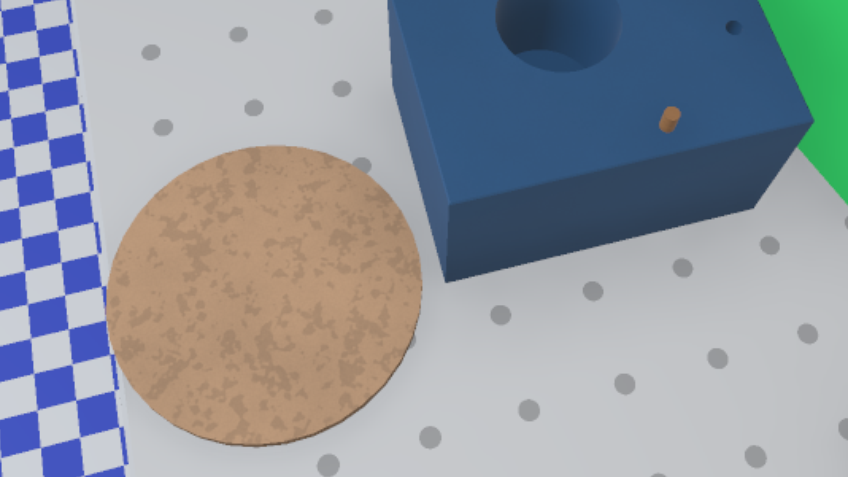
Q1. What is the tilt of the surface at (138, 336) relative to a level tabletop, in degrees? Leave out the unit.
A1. 0

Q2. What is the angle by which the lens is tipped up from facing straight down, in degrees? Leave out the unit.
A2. 22

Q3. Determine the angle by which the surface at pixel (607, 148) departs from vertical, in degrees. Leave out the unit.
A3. 90

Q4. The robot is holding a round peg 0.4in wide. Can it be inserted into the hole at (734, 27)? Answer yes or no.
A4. No.

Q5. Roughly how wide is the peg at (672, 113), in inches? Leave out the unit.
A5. 0.2

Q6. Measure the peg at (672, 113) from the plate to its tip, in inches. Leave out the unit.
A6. 0.3

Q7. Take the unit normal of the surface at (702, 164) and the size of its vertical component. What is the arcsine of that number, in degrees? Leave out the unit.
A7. 0

